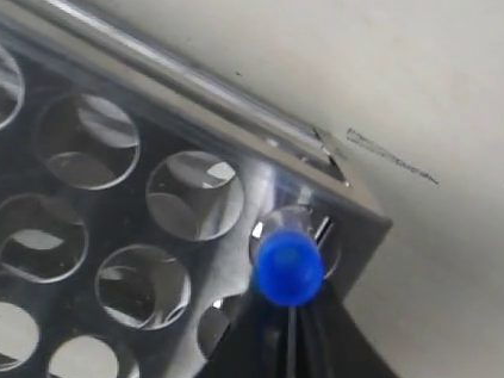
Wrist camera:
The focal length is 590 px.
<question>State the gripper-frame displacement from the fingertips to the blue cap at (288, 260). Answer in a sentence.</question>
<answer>In the tool frame, the blue cap at (288, 260) is offset from the fingertips by 0.001 m to the left, 0.021 m up and 0.012 m back.</answer>
